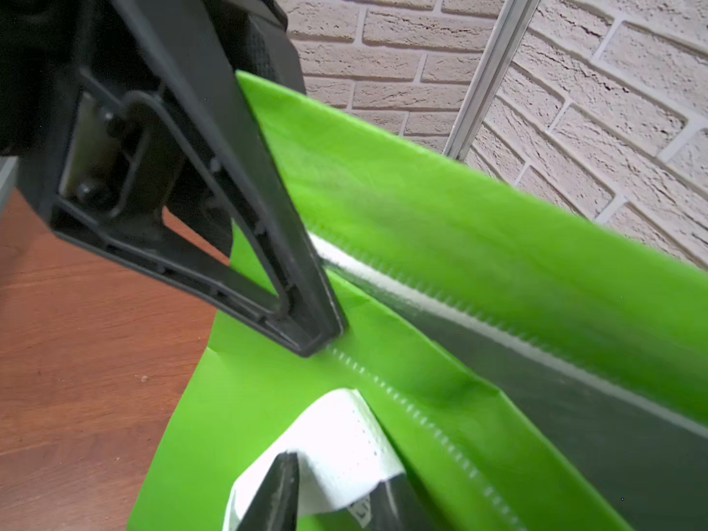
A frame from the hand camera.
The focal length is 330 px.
Reaching the green fabric located at 661,328 means the fingers travel 2.2 in to the right, 2.2 in up and 0.6 in back.
